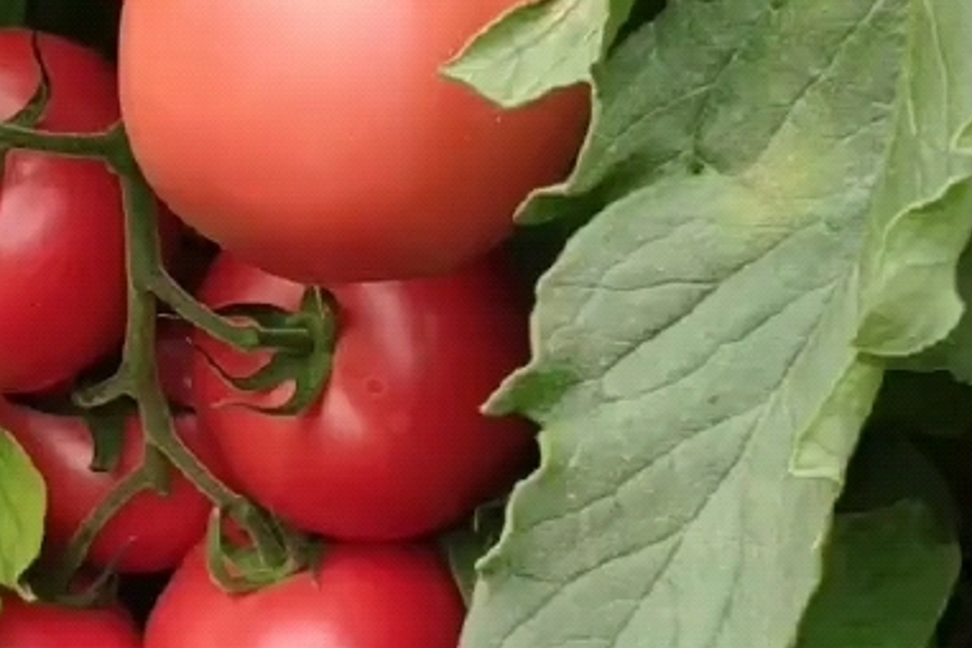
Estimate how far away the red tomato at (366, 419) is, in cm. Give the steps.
Endpoints: (193, 355), (526, 355)
True size ≈ 8.3 cm
Size in pixels = 526 − 193 = 333 px
Focal length ≈ 2070 px
Distance = focal length × true size ÷ size in pixels = 2070 × 8.3 ÷ 333 = 51.6 cm
